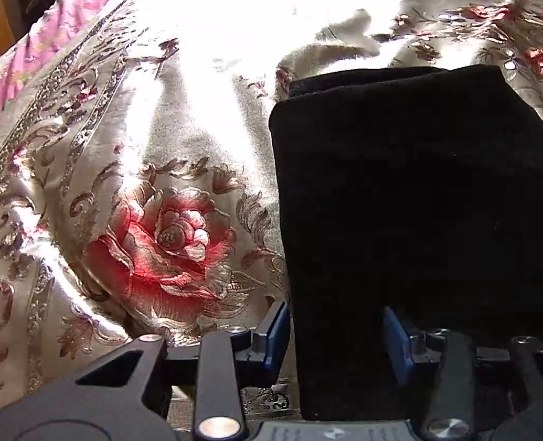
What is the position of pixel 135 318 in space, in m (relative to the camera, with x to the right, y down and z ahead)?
(-0.078, 0.054, 0.208)

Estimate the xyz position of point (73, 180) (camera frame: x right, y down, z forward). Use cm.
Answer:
(-15.7, -3.1, 27.9)

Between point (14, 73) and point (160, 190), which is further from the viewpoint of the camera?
point (14, 73)

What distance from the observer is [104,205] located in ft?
0.843

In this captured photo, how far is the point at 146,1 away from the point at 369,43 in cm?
43.4

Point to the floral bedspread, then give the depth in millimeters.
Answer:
(131, 130), 310 millimeters

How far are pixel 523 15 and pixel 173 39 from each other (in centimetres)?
51.5

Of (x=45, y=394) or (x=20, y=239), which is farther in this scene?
(x=20, y=239)

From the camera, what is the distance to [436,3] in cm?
49.4

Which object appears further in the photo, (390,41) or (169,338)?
(390,41)

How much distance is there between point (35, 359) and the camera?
0.629 feet

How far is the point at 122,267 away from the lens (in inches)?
8.89

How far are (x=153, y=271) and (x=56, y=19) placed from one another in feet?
2.418

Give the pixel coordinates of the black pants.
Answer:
[435, 193]

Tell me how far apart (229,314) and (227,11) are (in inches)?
17.25

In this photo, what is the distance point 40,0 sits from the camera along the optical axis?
1.637 meters

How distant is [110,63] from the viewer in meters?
0.417

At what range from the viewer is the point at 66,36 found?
0.566m

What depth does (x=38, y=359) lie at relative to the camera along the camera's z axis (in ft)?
0.630
